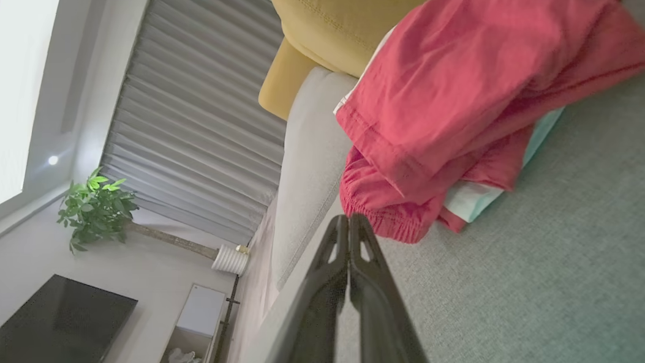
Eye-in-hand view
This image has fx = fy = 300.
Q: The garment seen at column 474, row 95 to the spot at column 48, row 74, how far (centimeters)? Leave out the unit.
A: 379
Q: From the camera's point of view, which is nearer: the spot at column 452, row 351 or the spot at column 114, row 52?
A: spot at column 452, row 351
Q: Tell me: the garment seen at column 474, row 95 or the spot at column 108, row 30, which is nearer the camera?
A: garment seen at column 474, row 95
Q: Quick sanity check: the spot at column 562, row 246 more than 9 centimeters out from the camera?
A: Yes
